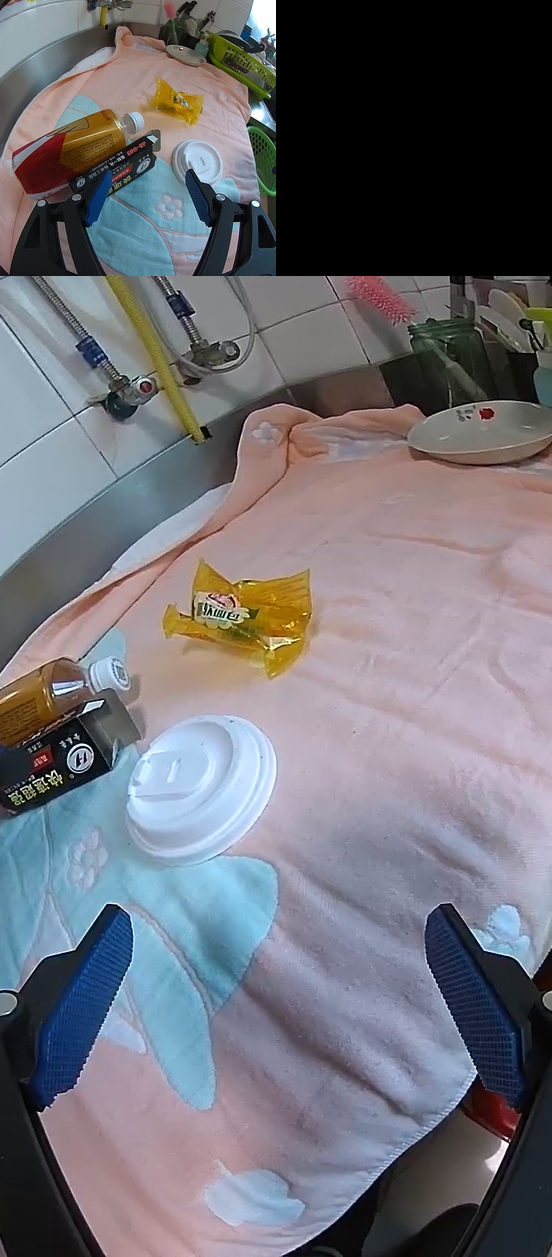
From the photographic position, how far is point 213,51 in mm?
411

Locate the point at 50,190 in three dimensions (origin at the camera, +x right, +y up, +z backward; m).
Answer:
(-0.096, -0.055, -0.109)

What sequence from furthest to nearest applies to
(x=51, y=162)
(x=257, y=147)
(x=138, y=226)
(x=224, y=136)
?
(x=257, y=147) > (x=224, y=136) > (x=138, y=226) > (x=51, y=162)

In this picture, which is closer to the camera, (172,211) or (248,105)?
(172,211)

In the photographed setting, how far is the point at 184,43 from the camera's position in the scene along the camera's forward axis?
521 millimetres

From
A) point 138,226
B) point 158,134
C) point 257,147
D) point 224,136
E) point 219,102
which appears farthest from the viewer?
point 257,147

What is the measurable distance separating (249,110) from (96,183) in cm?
49.5

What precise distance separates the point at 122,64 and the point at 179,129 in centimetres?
26.1

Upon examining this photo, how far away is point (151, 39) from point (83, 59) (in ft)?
1.079

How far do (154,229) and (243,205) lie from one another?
118 millimetres

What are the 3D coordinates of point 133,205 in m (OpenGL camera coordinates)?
(-0.007, -0.087, -0.154)

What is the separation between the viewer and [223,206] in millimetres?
59

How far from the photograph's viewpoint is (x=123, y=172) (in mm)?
143

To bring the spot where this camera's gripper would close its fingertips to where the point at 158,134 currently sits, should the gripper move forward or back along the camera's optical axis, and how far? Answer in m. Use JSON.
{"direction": "forward", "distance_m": 0.046}

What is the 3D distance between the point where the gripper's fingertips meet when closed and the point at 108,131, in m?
0.061

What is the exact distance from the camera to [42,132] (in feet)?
0.597

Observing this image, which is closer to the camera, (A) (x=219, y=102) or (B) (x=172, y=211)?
(B) (x=172, y=211)

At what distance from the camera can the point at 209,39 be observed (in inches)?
16.13

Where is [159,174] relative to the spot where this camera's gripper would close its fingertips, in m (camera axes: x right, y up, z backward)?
(0.020, -0.018, -0.052)

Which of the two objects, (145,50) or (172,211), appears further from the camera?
(145,50)

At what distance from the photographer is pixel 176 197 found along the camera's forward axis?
16.4 centimetres

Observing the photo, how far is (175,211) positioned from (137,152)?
9.9 centimetres

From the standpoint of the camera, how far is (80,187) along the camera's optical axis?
0.116 m

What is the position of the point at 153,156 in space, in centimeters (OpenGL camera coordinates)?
(2.1, -2.5, -17.3)

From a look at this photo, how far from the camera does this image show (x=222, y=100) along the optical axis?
1.038 ft

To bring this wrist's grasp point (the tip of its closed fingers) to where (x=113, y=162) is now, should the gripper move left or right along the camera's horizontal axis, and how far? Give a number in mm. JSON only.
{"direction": "left", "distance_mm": 37}

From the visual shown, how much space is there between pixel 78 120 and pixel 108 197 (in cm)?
10.2
